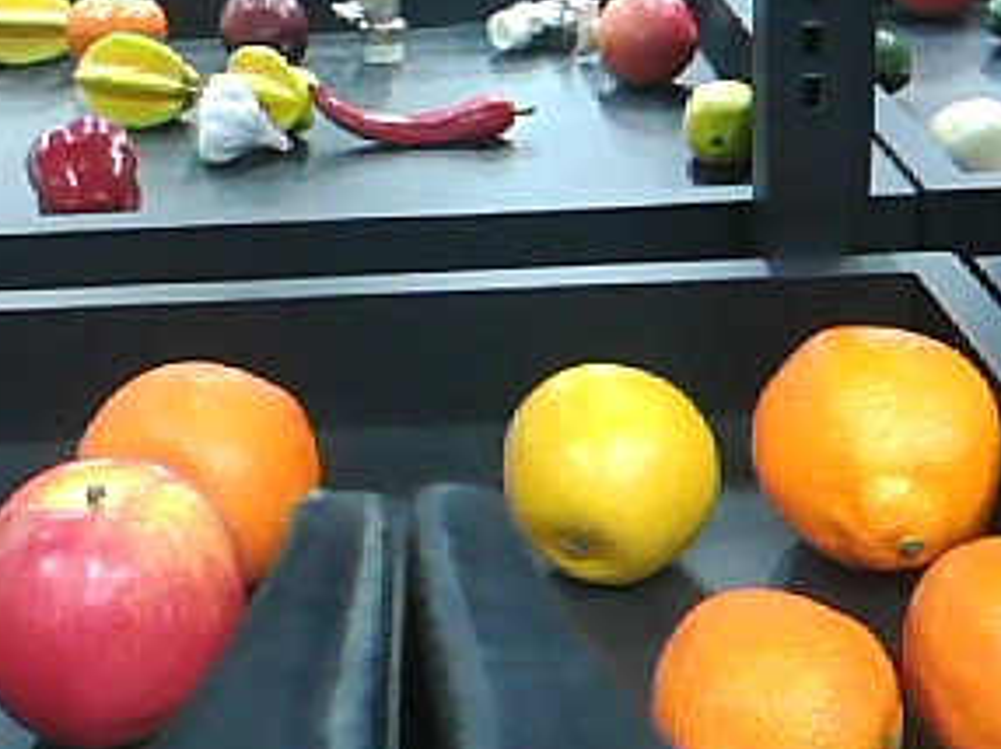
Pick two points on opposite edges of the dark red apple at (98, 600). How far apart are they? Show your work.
Actual size ≈ 9.5 cm
Edge pixels: (14, 718), (183, 482)
Apparent size = √((183 − 14)² + (718 − 482)²) = 290 px
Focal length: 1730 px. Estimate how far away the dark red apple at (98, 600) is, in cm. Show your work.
Distance = focal length × actual size / apparent size = 1730 × 9.5 / 290 = 56.7 cm
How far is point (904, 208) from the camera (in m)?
0.909
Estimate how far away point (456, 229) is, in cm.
92.3
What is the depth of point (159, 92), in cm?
132.7
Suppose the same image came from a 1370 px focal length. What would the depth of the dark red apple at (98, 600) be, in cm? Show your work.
Distance = focal length × actual size / apparent size = 1370 × 9.5 / 290 = 44.9 cm
